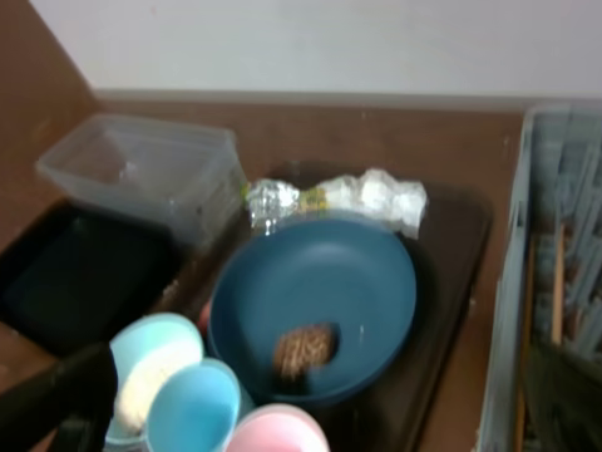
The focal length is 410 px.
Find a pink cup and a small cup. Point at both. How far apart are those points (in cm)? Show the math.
Pink cup: at (279, 428), depth ≈ 27.2 cm
Small cup: at (201, 403), depth ≈ 32.4 cm
Difference in the image plane ≈ 6.7 cm
Depth difference = 32.4 − 27.2 = 5.2 cm
Total distance = √(difference in the image plane² + depth difference²) = √(6.7² + 5.2²) = 8.5 cm
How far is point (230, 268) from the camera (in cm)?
43.4
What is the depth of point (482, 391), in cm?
33.5
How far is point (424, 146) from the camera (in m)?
0.557
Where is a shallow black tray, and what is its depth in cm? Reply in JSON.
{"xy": [87, 269], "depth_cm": 56.0}
